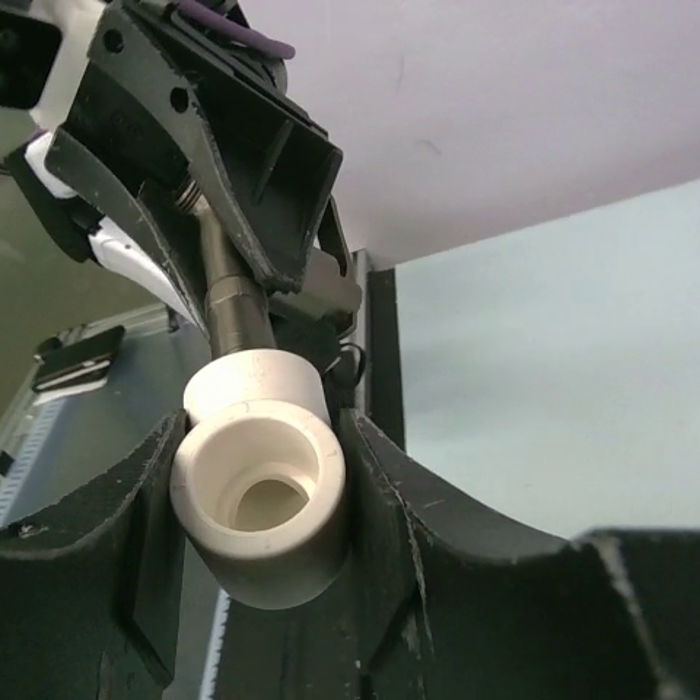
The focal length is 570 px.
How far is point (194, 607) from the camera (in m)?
0.49
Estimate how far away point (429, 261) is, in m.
0.71
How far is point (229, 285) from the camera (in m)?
0.17
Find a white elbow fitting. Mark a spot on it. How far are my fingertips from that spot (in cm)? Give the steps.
Where the fingertips would meet: at (268, 418), depth ≈ 14.9 cm
White elbow fitting: at (258, 465), depth ≈ 12.2 cm
Ahead = object depth − fingertip depth = 12.2 − 14.9 = -2.7 cm
Right of the fingertips ≈ -0.2 cm
Down from the fingertips ≈ 0.7 cm
Total distance = √(ahead² + right² + down²) = √((-2.7)² + (-0.2)² + 0.7²) = 2.8 cm
